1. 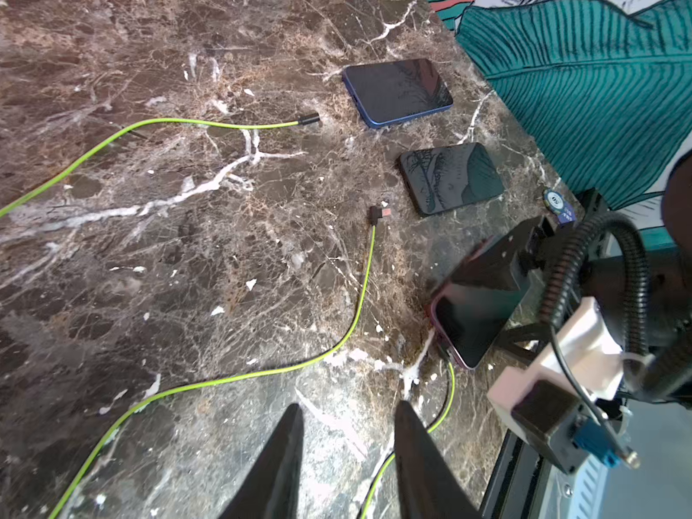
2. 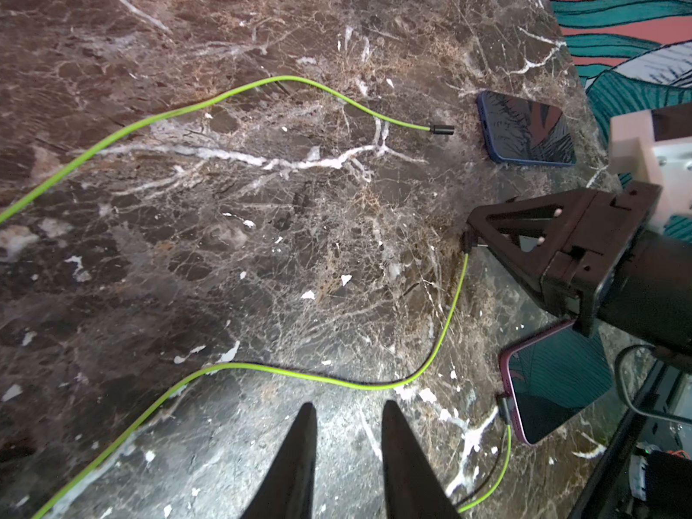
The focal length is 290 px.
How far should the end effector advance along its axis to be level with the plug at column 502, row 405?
approximately 9.4 cm
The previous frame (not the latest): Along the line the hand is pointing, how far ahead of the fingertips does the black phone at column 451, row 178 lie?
approximately 27.4 cm
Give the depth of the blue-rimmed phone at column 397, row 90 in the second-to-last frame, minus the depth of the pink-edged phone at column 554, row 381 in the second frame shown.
8.1 cm
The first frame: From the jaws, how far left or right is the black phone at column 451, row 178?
12.1 cm to the right
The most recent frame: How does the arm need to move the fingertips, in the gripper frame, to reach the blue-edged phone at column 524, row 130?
19.3 cm to the right, 5.4 cm up, 27.6 cm forward
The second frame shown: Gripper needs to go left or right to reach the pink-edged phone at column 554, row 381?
right
